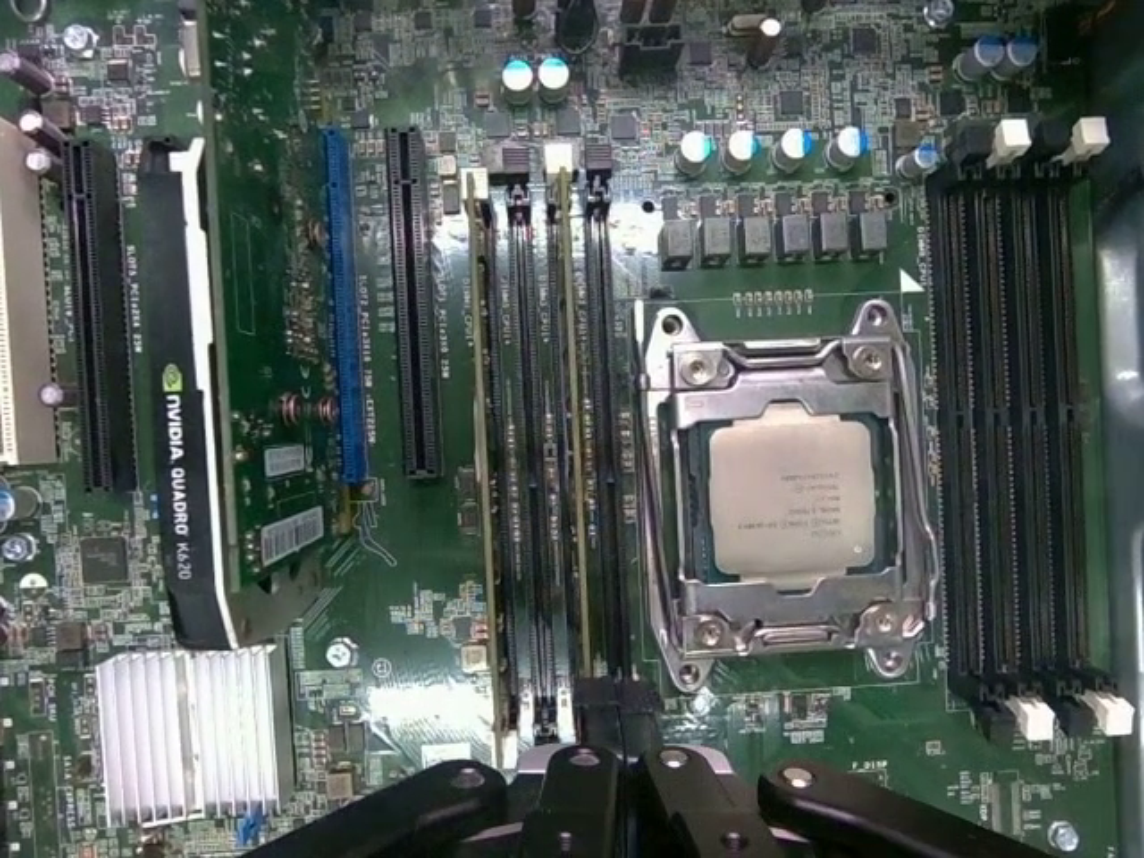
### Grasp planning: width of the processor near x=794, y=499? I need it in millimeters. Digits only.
44

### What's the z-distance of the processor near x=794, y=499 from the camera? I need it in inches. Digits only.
7.3

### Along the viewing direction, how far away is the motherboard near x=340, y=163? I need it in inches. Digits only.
7.2

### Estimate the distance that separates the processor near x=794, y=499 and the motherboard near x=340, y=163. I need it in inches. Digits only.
5.8

